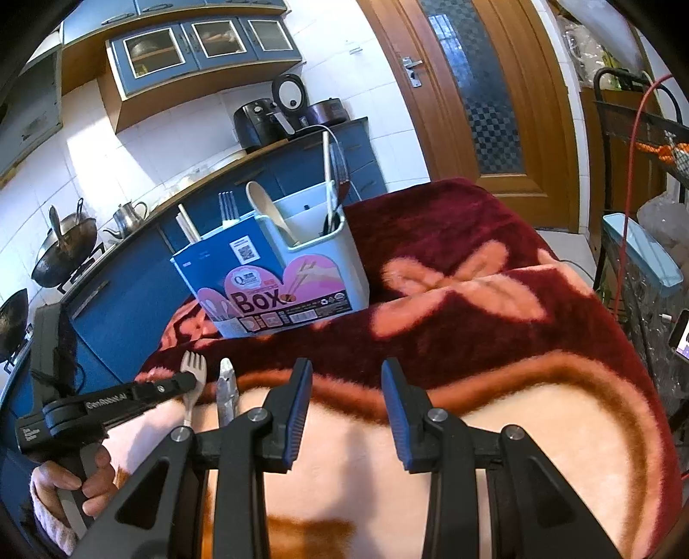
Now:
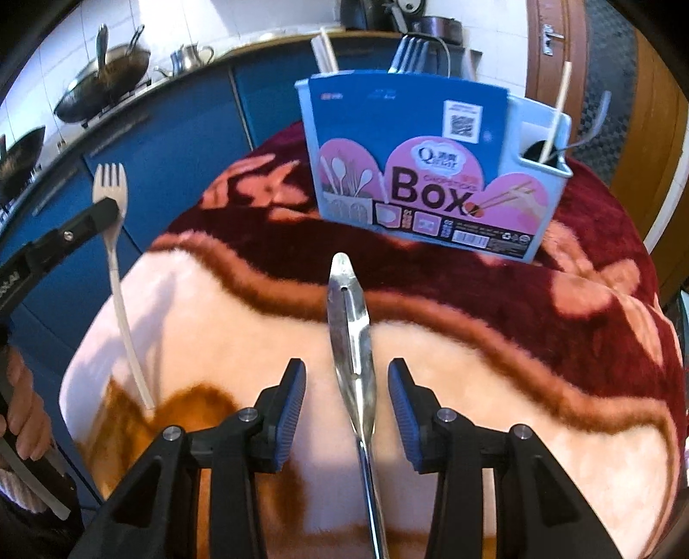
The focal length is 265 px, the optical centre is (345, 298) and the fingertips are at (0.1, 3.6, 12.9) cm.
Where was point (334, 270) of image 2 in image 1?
[221, 370]
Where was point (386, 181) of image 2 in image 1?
[233, 304]
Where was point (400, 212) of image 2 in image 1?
[253, 319]
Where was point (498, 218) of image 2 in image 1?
[307, 294]
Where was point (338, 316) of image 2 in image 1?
[223, 396]
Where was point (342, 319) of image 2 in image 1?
[226, 397]
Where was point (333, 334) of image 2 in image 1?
[219, 407]
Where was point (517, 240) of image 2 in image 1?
[335, 299]
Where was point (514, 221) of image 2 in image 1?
[320, 289]
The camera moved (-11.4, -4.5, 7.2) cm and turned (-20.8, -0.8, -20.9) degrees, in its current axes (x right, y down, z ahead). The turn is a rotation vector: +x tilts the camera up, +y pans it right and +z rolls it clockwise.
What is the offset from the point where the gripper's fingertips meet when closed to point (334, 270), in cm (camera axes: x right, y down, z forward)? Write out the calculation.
Match in image 1: (221, 370)
Lens distortion: too large to triangulate
Estimated depth ≈ 16.4 cm
Right of the camera = (x - centre x) · depth / focal length = (334 - 345) · 16.4 / 265 = -0.7 cm
Down from the camera = (y - centre y) · depth / focal length = (270 - 298) · 16.4 / 265 = -1.7 cm
Offset = (right, down, depth) - fingertips = (-0.7, -1.7, 16.4) - (0.1, 3.6, 12.9) = (-0.8, -5.3, 3.5) cm
Is that point where the fingertips would close? no
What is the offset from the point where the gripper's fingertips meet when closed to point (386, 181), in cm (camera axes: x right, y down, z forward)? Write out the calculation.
Match in image 1: (233, 304)
Lens distortion: too large to triangulate
Estimated depth ≈ 16.0 cm
Right of the camera ≈ 2.7 cm
Down from the camera ≈ -7.7 cm
Offset = (right, down, depth) - fingertips = (2.7, -7.7, 16.0) - (0.1, 3.6, 12.9) = (2.6, -11.3, 3.1) cm
Is that point where the fingertips would close? no
